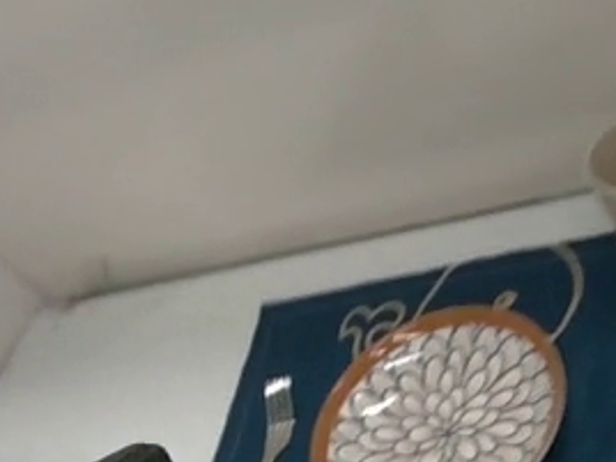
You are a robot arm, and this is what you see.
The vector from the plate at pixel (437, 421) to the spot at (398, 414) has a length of 0.04 metres.
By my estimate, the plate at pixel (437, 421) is 0.69 metres from the camera.
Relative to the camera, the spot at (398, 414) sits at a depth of 0.71 metres.
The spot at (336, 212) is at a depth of 0.94 metres.
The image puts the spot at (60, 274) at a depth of 1.14 metres.
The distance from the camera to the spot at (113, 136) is 0.95 metres.
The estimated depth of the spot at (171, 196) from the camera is 0.99 metres.
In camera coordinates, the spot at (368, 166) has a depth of 0.89 metres.
